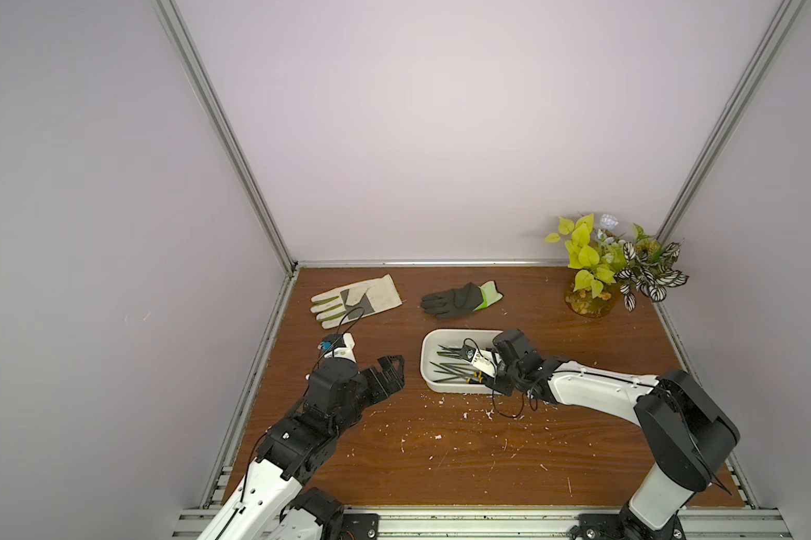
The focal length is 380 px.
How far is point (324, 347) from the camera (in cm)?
64.9
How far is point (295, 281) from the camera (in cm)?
122.1
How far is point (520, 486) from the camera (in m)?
0.816
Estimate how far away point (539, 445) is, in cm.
86.6
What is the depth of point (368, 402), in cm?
65.3
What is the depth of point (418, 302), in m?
1.127
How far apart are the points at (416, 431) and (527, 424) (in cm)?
26.8
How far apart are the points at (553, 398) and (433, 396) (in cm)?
36.6
